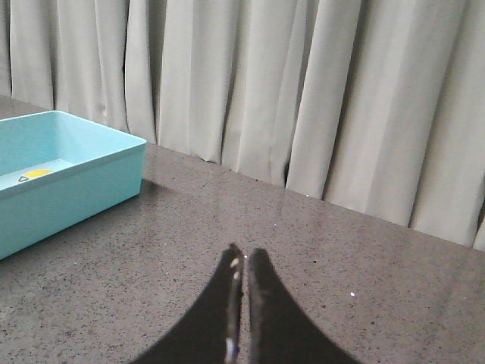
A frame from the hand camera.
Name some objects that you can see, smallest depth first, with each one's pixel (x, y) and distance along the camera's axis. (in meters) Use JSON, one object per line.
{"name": "light blue box", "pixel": [9, 201], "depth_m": 0.450}
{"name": "white curtain", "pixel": [375, 108], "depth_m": 0.656}
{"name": "yellow object", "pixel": [37, 173], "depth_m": 0.694}

